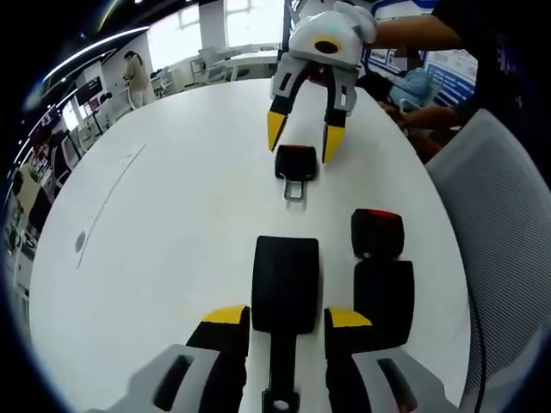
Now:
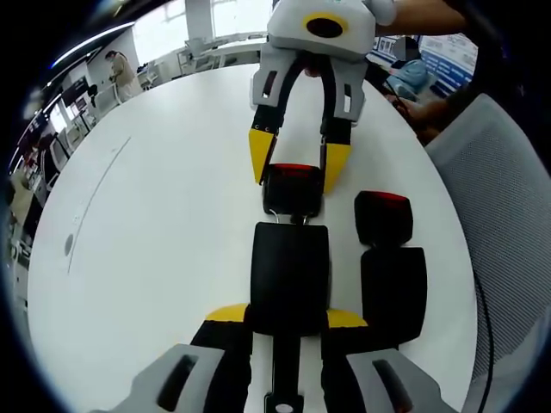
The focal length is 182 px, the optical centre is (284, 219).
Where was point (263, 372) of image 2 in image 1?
[260, 367]
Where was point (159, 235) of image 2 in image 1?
[172, 239]
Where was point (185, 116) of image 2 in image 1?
[198, 128]
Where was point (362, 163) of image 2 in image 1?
[363, 182]
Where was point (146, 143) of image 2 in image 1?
[161, 151]
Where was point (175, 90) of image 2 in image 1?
[188, 100]
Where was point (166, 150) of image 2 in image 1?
[180, 159]
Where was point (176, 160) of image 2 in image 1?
[190, 170]
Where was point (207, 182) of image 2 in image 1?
[218, 194]
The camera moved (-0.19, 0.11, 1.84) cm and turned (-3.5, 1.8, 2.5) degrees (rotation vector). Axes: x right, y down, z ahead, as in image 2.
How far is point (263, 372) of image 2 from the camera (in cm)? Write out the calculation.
Same point in image 1: (260, 367)
Lens distortion: too large to triangulate
Estimated depth ≈ 10.1 cm
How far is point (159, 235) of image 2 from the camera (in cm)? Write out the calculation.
Same point in image 1: (172, 239)
Lens distortion: too large to triangulate
Estimated depth ≈ 15.3 cm
